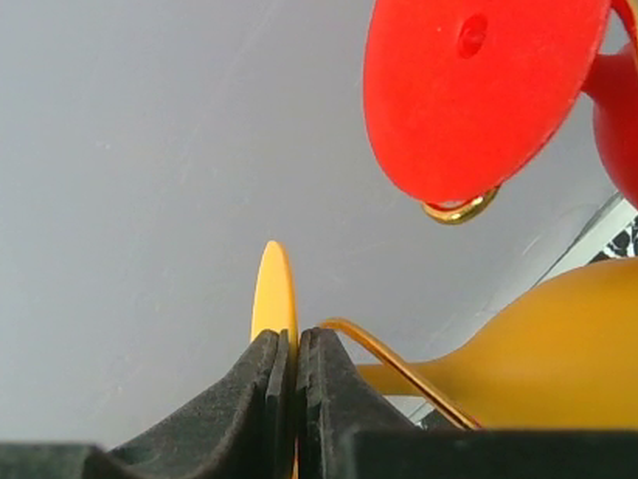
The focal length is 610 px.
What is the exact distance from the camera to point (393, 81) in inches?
5.98

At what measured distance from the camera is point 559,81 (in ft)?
0.359

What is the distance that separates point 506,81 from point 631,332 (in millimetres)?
77

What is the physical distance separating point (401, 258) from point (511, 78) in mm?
361

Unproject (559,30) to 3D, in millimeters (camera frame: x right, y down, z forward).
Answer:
(44, -38, 112)

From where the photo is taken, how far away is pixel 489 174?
11.8cm

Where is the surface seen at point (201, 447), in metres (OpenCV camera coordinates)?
(-0.015, 0.026, 0.074)

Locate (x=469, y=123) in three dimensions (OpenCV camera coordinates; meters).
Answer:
(0.031, -0.024, 0.127)

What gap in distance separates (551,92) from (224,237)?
0.329 m

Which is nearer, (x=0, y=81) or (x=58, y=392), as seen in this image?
(x=0, y=81)

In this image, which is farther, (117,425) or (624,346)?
(117,425)

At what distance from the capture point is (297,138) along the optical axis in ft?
1.247

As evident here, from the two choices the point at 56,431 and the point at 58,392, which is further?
the point at 56,431

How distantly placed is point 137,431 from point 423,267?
30.5cm

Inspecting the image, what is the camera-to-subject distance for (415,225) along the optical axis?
45.4cm

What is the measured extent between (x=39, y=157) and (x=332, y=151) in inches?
6.80

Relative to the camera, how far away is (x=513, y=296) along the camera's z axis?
52.8 centimetres

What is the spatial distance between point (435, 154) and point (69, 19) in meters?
0.240

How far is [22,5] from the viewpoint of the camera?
0.292 m

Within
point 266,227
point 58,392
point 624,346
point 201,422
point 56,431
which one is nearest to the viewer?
point 201,422

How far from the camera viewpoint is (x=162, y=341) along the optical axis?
0.479 m

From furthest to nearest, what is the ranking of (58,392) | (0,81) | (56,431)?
(56,431), (58,392), (0,81)

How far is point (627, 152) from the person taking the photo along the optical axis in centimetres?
15.0
